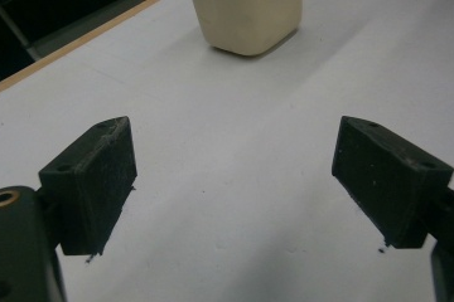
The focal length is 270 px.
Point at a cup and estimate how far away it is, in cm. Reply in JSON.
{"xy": [247, 23], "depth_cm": 22.6}
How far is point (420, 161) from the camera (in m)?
0.07
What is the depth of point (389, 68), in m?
0.20
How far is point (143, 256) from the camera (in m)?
0.14
